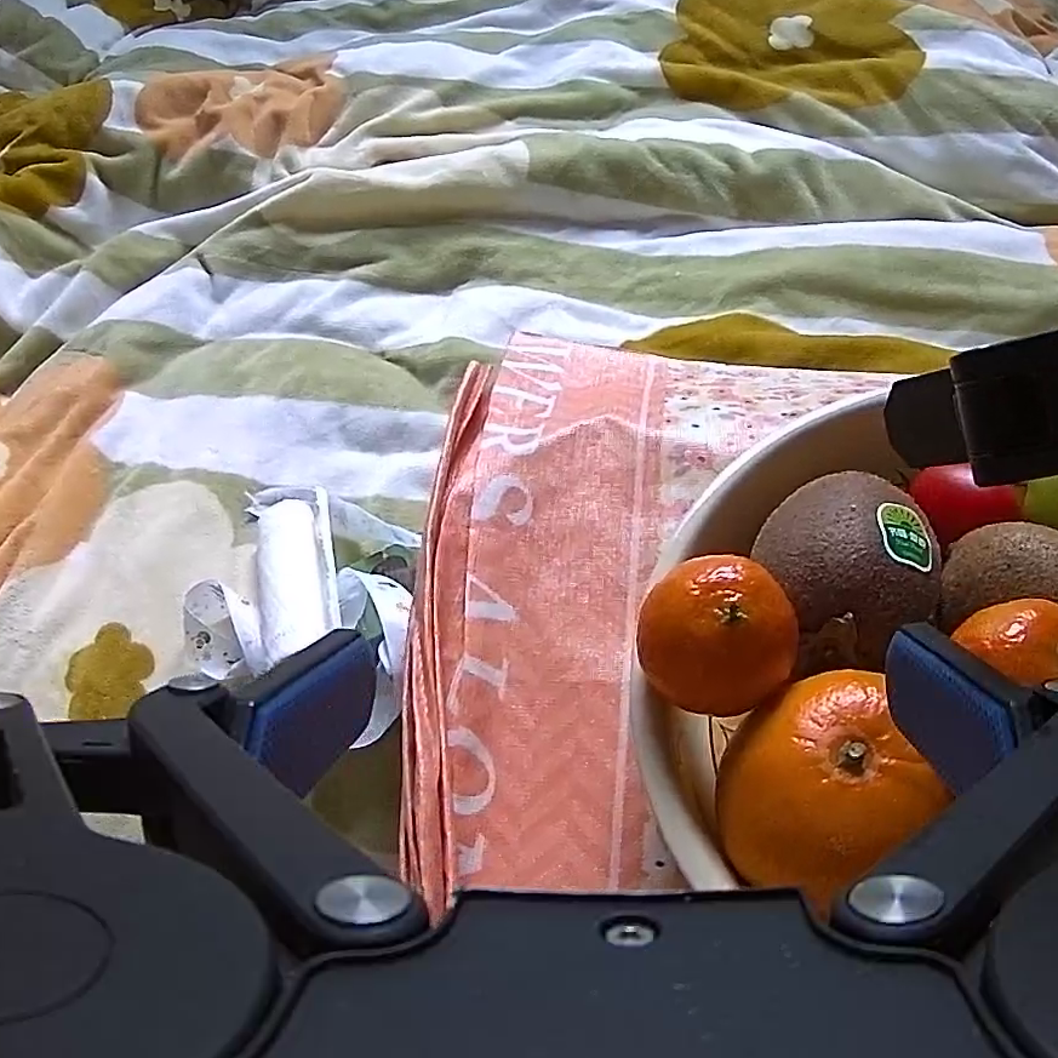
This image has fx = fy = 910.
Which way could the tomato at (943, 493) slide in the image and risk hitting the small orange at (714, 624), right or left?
Left.
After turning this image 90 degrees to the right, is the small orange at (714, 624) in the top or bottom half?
Bottom.
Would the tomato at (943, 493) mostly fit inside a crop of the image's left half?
No.
